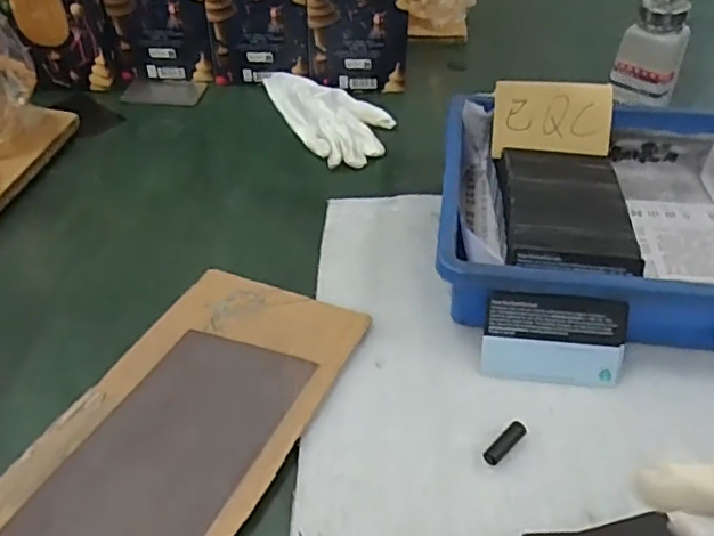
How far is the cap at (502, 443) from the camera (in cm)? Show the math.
Edges: (523, 423), (486, 463)
Physical size ≈ 3.1 cm
Apparent size = √((523 - 486)² + (463 - 423)²) = 54 px
Focal length ≈ 640 px
Distance from the camera = focal length · physical size / apparent size = 640 · 3.1 / 54 = 36.7 cm
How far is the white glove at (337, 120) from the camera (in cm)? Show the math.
Edges: (267, 94), (385, 149)
Physical size ≈ 13.6 cm
Apparent size = √((385 - 267)² + (149 - 94)²) = 130 px
Distance from the camera = focal length · physical size / apparent size = 640 · 13.6 / 130 = 67.0 cm
